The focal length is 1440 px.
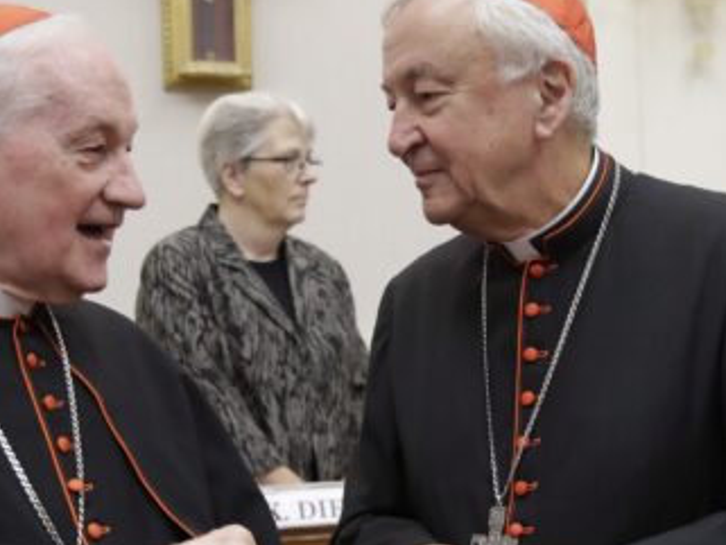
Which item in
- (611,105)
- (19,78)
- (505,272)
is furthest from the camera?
(611,105)

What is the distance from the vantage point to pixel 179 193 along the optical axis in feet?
16.0

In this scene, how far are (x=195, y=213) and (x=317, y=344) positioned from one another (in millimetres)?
1464

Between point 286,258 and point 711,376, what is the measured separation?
83.0 inches

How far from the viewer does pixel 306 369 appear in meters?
3.52

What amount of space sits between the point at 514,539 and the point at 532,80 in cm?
55

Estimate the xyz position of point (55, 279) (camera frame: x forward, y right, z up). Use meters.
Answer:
(1.65, -0.36, -0.01)

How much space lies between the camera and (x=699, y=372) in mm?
1700

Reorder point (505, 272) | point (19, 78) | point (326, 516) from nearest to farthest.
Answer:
point (19, 78), point (505, 272), point (326, 516)

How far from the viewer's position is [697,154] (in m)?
5.56

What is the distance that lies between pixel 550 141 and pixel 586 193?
0.31 ft

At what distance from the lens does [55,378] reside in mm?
1736

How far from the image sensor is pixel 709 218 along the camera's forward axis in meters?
1.80

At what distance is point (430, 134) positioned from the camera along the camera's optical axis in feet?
5.81

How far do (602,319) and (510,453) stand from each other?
0.20 m

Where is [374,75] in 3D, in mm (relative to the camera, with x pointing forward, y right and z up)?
(5176, 39, 707)

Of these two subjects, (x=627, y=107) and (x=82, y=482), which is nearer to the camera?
(x=82, y=482)

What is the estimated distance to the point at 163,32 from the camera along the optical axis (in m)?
4.87

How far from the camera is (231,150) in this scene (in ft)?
12.1

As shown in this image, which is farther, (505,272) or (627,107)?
(627,107)

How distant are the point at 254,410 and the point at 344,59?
2004 mm

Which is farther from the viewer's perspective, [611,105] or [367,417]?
[611,105]

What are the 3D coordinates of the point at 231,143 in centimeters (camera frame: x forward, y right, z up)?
(370, -34, 33)
